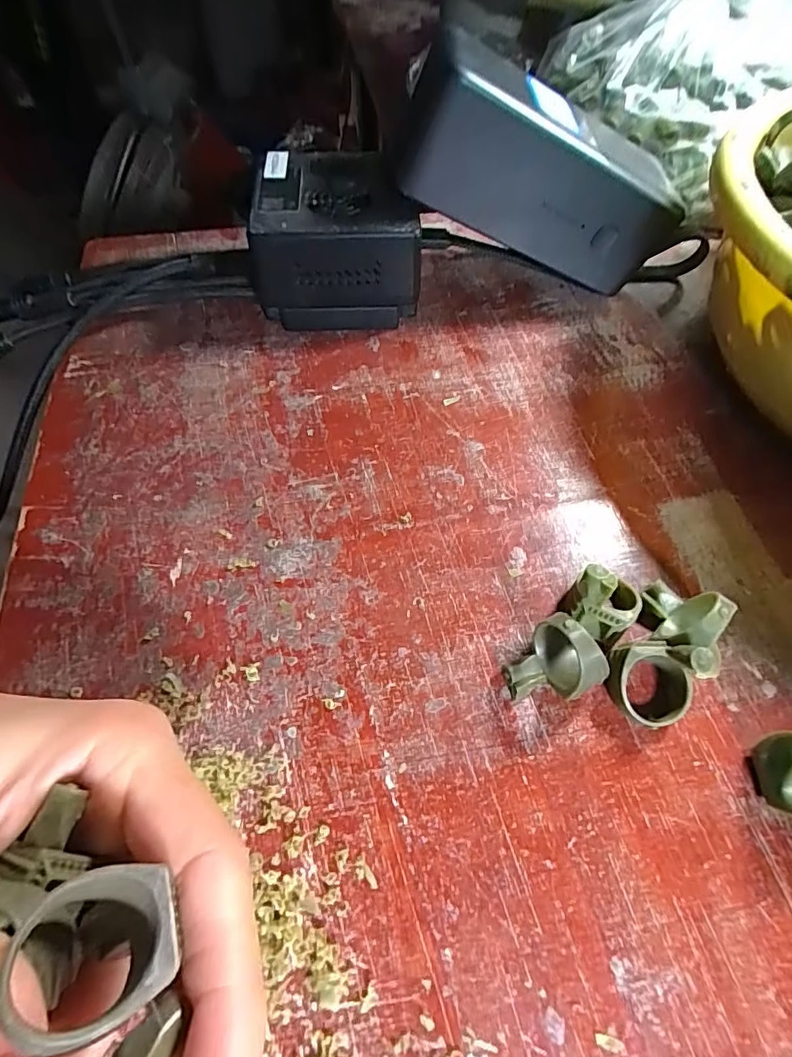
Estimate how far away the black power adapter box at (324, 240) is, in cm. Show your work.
Edge pixels: (334, 152), (334, 331)
True size ≈ 9.0 cm
Size in pixels = 331 - 152 = 179 px
Focal length ≈ 500 px
Distance from the camera = focal length * true size / size in pixels = 500 * 9.0 / 179 = 25.1 cm
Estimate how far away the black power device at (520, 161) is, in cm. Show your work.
Edge pixels: (418, 77), (670, 246)
True size ≈ 13.6 cm
Size in pixels = sqrt((670 - 418)^2 + (246 - 77)^2) = 303 px
Distance from the camera = focal length * true size / size in pixels = 500 * 13.6 / 303 = 22.4 cm
